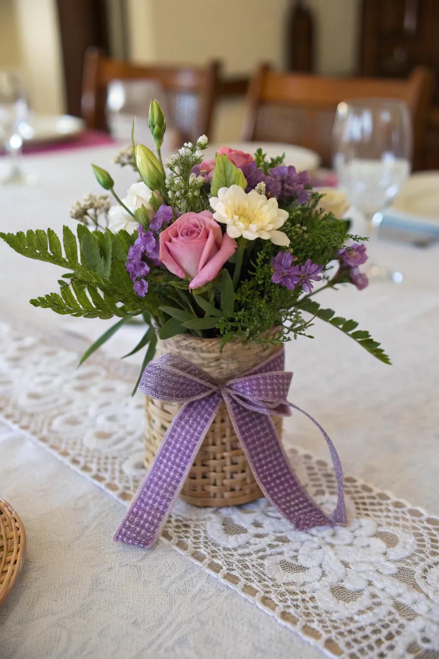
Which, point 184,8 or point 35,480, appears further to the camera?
point 184,8

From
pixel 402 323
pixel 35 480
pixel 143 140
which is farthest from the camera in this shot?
pixel 143 140

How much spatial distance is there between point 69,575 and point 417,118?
125cm

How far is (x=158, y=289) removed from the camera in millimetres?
509

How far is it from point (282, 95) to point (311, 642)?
1.50 m

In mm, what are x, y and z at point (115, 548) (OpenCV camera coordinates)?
(-78, 164, 510)

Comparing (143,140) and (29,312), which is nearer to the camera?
(29,312)

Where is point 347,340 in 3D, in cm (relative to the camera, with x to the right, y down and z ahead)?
(16, 1, 86)

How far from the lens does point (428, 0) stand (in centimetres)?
380

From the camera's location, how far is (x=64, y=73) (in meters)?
3.03

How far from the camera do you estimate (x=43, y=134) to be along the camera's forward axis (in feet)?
5.62

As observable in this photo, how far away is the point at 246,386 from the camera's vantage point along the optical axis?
510mm

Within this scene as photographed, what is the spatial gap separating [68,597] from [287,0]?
12.6 feet

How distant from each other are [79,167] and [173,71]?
598mm

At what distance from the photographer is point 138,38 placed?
303 cm

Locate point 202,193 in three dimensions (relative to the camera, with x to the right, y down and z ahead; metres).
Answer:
(-0.01, -0.10, 0.50)

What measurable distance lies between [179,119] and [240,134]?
5.73 ft

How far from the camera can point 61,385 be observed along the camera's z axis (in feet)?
2.50

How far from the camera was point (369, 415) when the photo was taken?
70cm

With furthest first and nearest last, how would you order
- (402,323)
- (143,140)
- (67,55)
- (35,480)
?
(67,55) > (143,140) > (402,323) > (35,480)

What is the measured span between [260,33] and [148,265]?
348 cm

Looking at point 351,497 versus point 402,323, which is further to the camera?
point 402,323

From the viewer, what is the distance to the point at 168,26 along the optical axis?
3.06 m
